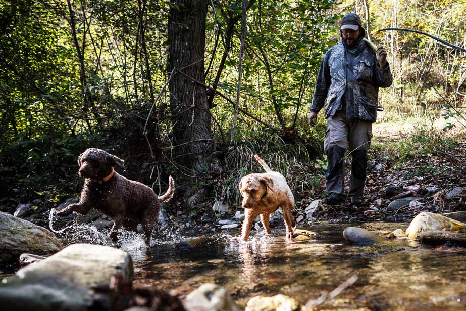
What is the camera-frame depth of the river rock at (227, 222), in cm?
724.6
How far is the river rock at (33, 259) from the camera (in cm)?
389.3
